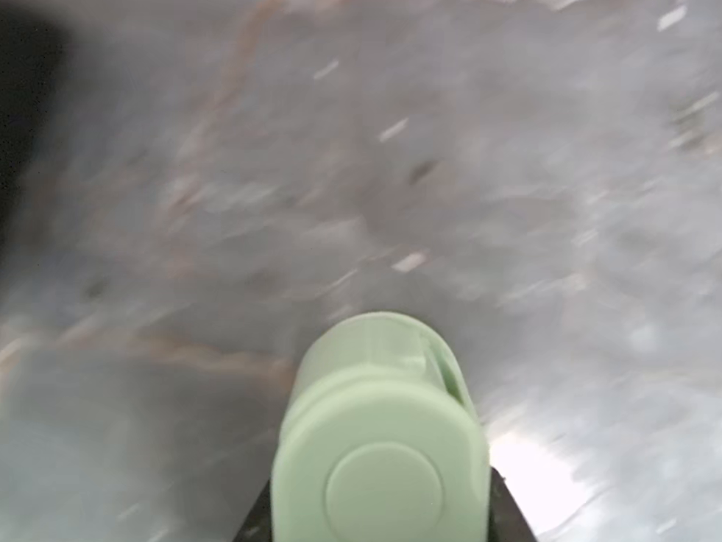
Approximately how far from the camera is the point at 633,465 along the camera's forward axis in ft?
0.333

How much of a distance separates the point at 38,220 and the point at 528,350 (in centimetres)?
9.1

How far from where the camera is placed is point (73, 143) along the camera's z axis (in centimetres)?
8.5

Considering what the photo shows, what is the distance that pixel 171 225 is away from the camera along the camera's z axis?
88 mm

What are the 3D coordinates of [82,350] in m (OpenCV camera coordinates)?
(-0.050, 0.013, 0.093)

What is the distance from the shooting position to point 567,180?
0.288ft

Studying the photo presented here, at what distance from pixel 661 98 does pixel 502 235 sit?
37 mm

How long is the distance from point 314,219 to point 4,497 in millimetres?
76

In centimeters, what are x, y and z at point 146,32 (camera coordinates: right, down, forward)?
(-3.5, -3.7, 8.1)

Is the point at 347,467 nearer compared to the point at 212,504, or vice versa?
the point at 347,467

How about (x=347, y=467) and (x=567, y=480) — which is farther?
(x=567, y=480)

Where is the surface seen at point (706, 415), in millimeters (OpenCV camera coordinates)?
(70, 27, 99)

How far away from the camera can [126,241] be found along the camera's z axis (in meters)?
0.089

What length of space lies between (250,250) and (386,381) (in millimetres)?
37

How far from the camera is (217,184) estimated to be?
87 mm

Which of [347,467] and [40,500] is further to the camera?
[40,500]

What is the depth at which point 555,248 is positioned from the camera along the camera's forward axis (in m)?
0.091

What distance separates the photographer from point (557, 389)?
9.7 cm

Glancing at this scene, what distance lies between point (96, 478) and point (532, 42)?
10.9cm

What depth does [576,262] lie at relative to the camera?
0.091m

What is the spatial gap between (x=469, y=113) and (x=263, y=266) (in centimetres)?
4.5
